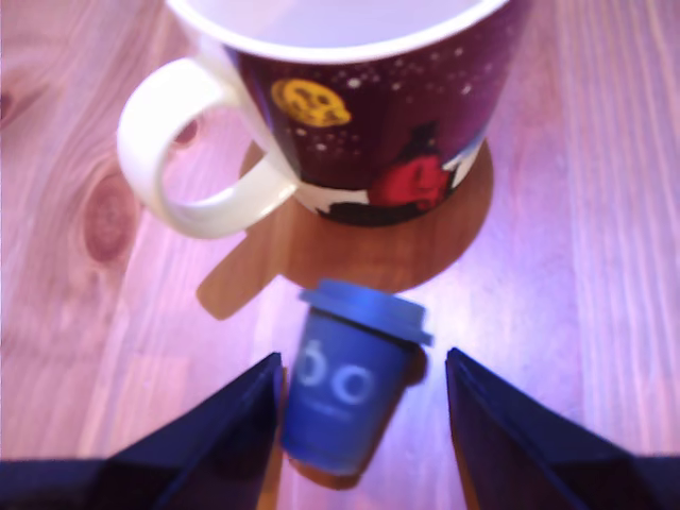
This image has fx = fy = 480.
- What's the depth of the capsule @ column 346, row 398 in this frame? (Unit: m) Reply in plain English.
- The distance from the camera to the capsule @ column 346, row 398 is 0.113 meters.
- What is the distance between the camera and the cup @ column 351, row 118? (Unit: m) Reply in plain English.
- The cup @ column 351, row 118 has a depth from the camera of 0.096 meters.
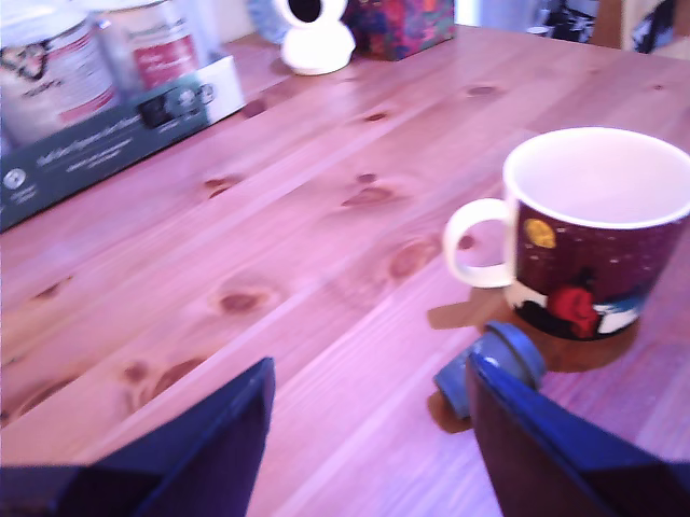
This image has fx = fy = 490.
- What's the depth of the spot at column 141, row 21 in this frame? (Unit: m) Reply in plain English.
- The distance from the camera to the spot at column 141, row 21 is 0.417 meters.
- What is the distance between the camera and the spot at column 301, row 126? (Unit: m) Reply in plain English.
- The spot at column 301, row 126 has a depth from the camera of 0.478 meters.
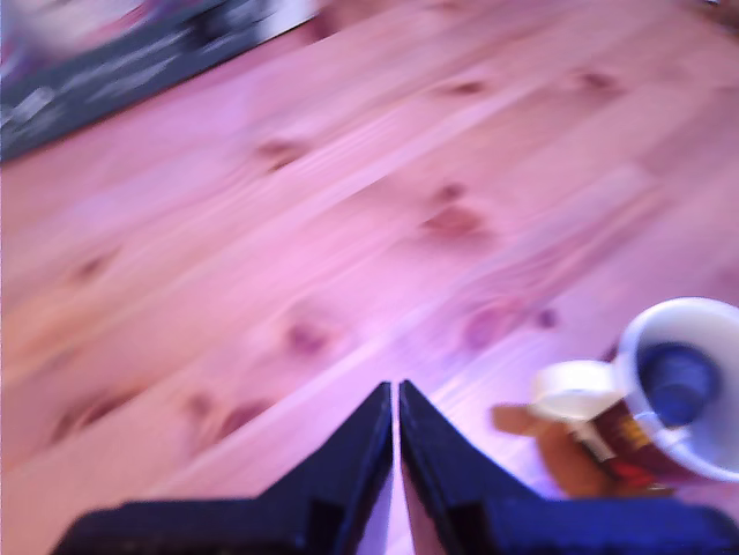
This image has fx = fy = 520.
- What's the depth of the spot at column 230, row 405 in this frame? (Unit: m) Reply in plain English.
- The distance from the camera to the spot at column 230, row 405 is 0.288 meters.
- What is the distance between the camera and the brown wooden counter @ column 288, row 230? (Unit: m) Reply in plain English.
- The brown wooden counter @ column 288, row 230 has a depth from the camera of 0.345 meters.
